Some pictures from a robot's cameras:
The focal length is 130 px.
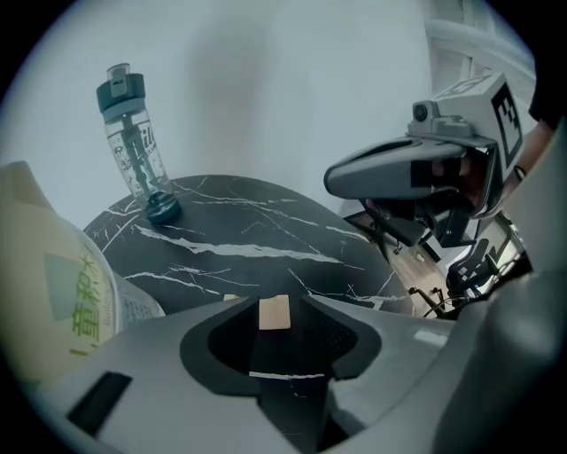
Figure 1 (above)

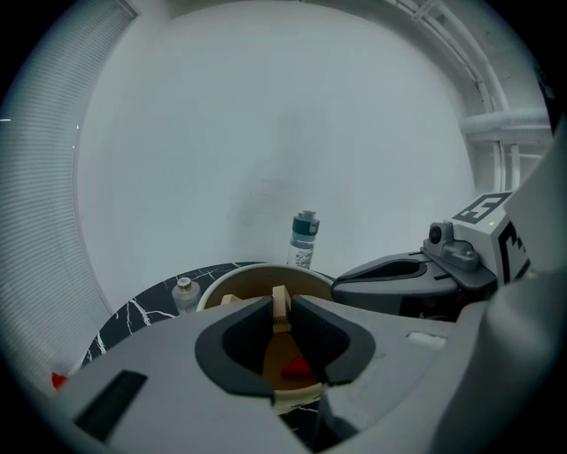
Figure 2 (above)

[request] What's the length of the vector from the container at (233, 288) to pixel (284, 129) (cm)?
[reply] Around 62.8 cm.
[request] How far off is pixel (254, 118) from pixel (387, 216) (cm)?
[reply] Around 84.6 cm.
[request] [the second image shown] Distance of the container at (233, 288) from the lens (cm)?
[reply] Around 18.2 cm.
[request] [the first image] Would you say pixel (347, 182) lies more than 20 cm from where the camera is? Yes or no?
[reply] No.
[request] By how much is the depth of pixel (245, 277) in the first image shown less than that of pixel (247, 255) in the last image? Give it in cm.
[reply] 49.9 cm.
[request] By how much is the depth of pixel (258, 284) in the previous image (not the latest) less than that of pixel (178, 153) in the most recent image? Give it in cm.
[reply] 34.5 cm.
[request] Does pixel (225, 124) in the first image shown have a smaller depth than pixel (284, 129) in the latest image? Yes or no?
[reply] Yes.
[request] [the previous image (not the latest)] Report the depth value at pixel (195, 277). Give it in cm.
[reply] Around 14.5 cm.
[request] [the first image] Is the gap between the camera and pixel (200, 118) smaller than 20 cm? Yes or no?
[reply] No.
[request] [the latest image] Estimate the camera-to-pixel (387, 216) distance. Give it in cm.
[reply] Around 64.3 cm.
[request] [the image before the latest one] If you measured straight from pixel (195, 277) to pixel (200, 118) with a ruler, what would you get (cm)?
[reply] Around 45.7 cm.
